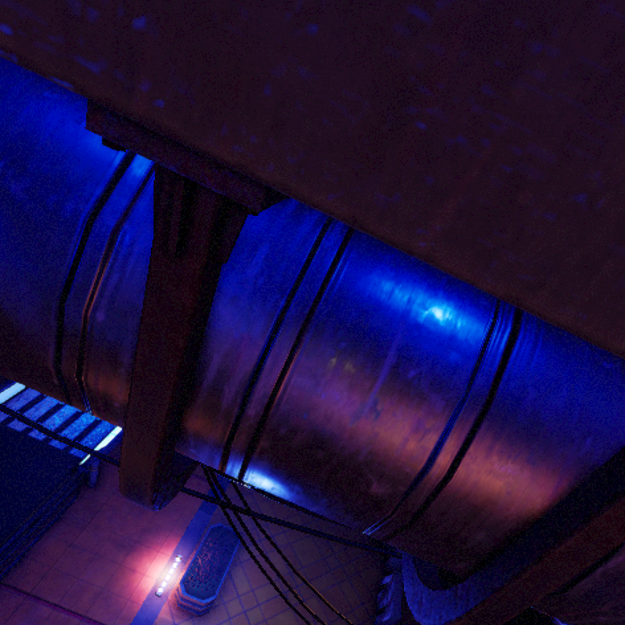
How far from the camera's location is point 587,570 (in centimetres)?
151

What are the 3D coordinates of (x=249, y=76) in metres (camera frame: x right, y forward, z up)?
(-0.11, 0.85, 0.43)

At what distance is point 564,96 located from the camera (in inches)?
28.9

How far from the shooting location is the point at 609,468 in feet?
4.05

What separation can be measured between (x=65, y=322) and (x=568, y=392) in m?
1.85

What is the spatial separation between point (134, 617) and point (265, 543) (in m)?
4.10

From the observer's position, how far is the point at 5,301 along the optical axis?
1.63m

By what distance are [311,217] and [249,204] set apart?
0.68 m

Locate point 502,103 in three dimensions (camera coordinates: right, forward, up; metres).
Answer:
(0.34, 0.76, 0.36)

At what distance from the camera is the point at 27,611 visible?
9.90 metres

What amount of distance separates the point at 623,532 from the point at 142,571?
13.3 metres

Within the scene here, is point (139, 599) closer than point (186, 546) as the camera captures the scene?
Yes

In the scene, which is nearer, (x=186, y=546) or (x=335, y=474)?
(x=335, y=474)

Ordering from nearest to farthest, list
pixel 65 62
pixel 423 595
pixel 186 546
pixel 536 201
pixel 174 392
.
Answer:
pixel 536 201 → pixel 65 62 → pixel 174 392 → pixel 423 595 → pixel 186 546

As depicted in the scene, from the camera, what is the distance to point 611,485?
1194 mm

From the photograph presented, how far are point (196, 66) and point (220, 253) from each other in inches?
17.9

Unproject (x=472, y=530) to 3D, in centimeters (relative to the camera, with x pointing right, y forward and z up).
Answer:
(64, 156, -87)

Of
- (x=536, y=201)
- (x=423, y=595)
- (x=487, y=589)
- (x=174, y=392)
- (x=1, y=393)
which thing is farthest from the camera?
(x=1, y=393)

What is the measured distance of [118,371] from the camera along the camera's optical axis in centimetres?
164

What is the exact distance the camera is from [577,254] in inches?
32.1

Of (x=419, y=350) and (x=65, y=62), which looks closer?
(x=65, y=62)

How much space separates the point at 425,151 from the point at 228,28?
0.41m

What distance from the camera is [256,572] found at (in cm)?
1228
